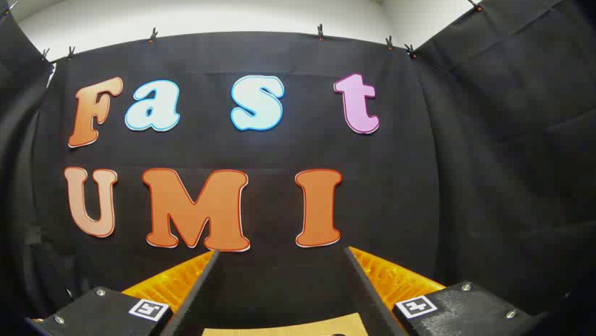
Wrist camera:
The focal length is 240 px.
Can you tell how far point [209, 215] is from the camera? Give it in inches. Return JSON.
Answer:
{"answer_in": 27.5}
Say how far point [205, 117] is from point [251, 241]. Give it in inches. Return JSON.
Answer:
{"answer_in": 19.7}
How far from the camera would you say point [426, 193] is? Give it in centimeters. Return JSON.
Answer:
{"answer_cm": 83.8}
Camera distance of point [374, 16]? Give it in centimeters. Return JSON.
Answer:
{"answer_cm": 145.4}
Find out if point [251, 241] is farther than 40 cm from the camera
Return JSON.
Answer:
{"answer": true}
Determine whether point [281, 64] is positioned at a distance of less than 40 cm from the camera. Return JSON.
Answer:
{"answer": false}
